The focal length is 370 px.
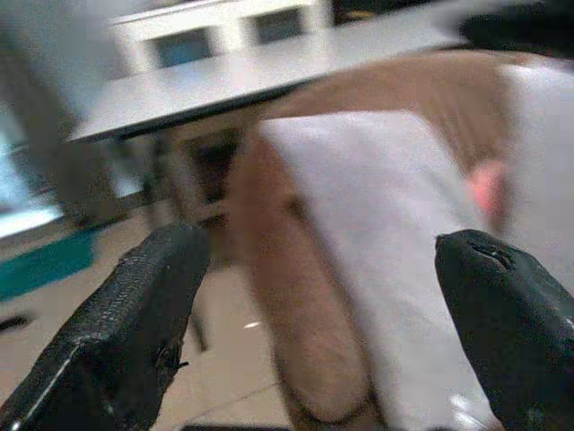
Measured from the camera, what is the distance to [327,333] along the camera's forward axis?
44.6 centimetres

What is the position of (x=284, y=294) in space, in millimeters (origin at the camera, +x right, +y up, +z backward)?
(-5, -96, -446)

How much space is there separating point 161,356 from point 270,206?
1.411ft

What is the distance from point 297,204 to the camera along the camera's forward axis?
1.641ft

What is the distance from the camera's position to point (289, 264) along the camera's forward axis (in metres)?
0.46

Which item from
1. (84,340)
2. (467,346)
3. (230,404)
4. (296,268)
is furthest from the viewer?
(230,404)

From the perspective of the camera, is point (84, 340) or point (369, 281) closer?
point (84, 340)

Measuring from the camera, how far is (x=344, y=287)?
1.564ft

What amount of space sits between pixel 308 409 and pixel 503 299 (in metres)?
0.49

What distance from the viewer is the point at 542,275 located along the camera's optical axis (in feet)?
0.24

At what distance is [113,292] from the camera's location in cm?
6.6

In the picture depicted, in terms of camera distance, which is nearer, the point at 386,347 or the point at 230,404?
the point at 386,347

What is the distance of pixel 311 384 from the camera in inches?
17.87

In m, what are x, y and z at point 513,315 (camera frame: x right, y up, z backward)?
(0.044, -0.020, -0.071)

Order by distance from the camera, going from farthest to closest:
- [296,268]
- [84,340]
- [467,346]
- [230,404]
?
[230,404]
[296,268]
[467,346]
[84,340]

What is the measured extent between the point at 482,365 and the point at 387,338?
1.324ft

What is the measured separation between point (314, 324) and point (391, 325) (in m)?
0.10

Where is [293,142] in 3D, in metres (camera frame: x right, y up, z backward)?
(0.007, 0.105, -0.535)

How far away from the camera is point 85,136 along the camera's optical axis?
73.2cm

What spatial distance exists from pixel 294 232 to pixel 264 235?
0.131ft

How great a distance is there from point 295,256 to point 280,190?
10.1 centimetres

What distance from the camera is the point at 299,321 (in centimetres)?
43.8

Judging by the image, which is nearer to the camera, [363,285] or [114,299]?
[114,299]
